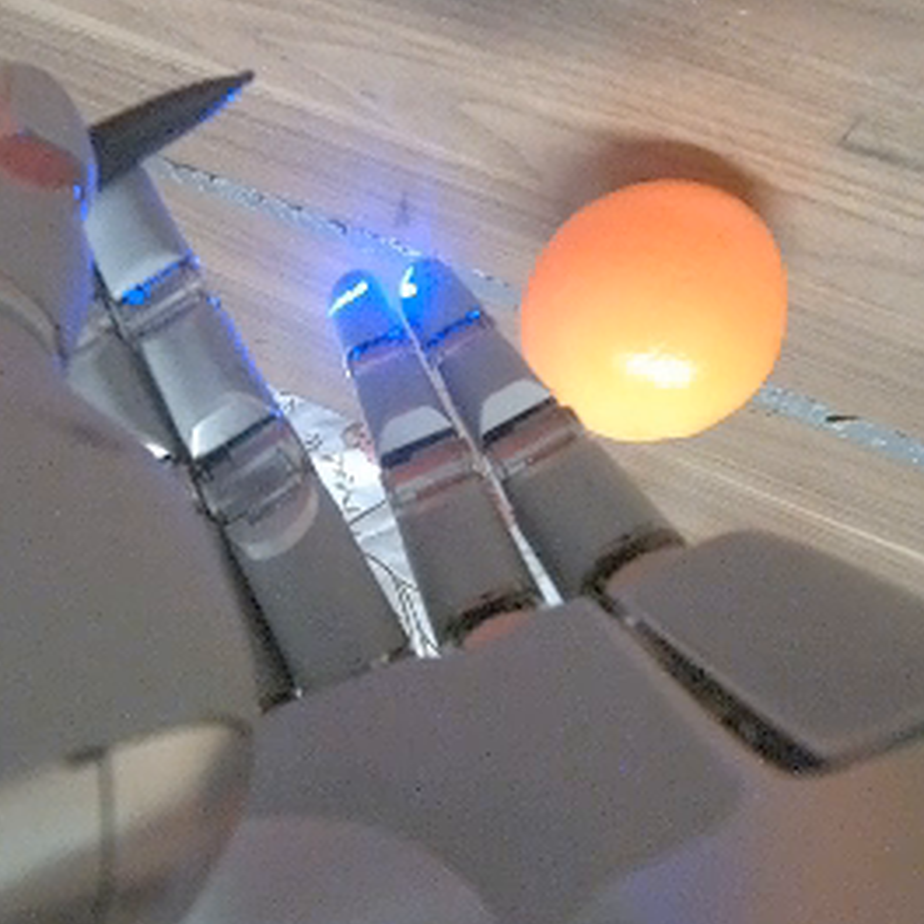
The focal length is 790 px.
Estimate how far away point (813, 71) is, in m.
0.193
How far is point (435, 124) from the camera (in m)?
0.268
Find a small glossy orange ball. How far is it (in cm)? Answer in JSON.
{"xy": [652, 302], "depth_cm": 21.6}
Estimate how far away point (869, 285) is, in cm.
25.0
